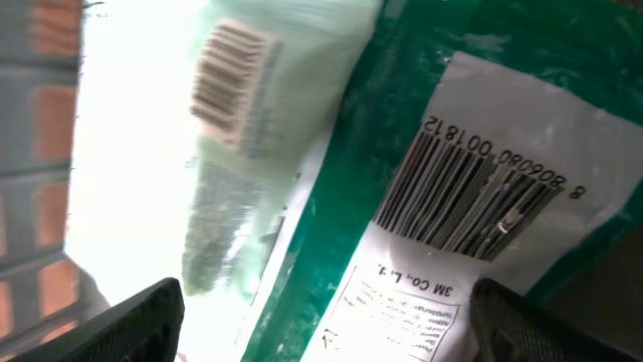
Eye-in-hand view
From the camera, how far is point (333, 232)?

9.0 cm

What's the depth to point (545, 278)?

8.8 cm

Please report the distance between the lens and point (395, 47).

7.4 cm

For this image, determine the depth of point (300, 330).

10.3 cm

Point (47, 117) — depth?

11.1 cm

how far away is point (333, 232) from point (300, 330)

3.7 cm

